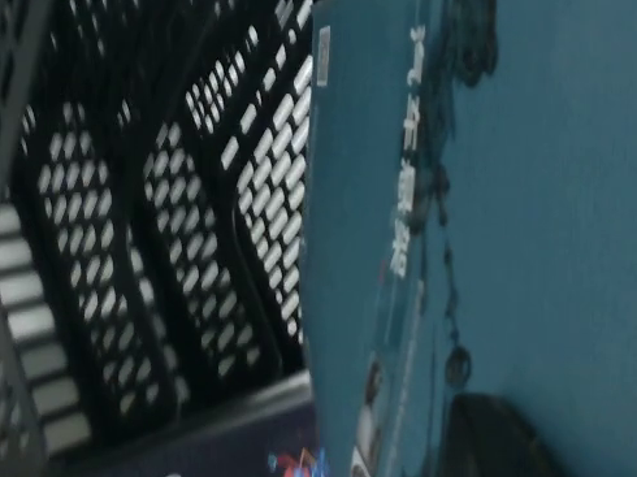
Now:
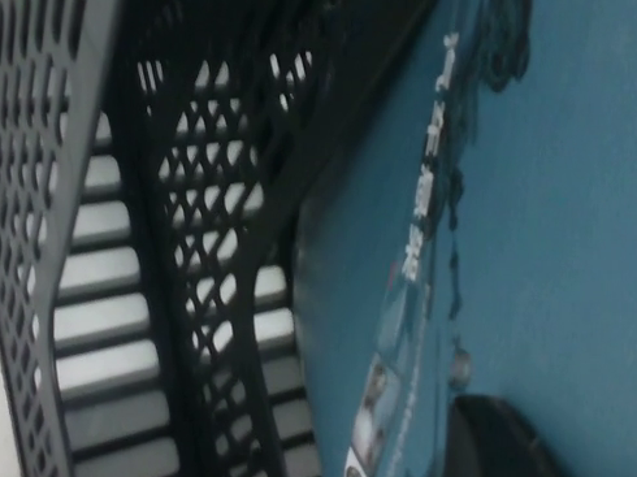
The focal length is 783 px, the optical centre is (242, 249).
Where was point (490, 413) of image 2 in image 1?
on the gripper
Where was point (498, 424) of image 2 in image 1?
on the gripper
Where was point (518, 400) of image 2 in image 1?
on the gripper
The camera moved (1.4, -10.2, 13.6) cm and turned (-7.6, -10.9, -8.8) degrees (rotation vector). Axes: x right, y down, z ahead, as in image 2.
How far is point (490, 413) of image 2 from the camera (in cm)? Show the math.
Match in image 1: it moves with the camera, so can't triangulate
Depth by eye: about 10.1 cm
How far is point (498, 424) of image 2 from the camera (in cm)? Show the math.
Match in image 1: it moves with the camera, so can't triangulate
Depth by eye: about 9.8 cm
